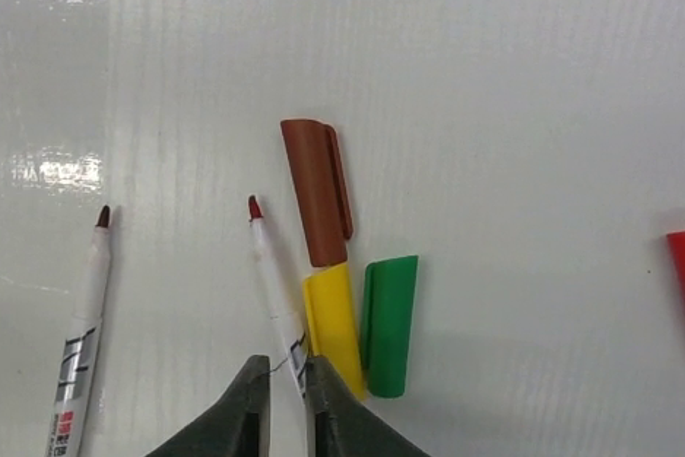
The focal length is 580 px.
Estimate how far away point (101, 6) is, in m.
0.167
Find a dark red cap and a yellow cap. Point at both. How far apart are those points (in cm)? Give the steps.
Dark red cap: at (313, 149), depth ≈ 15.6 cm
Yellow cap: at (329, 298), depth ≈ 16.5 cm
Difference in the image plane ≈ 4.1 cm
Depth difference = 16.5 - 15.6 = 0.9 cm
Distance = √(difference in the image plane² + depth difference²) = √(4.1² + 0.9²) = 4.2 cm
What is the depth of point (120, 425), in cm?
19.3
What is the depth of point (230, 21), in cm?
16.2
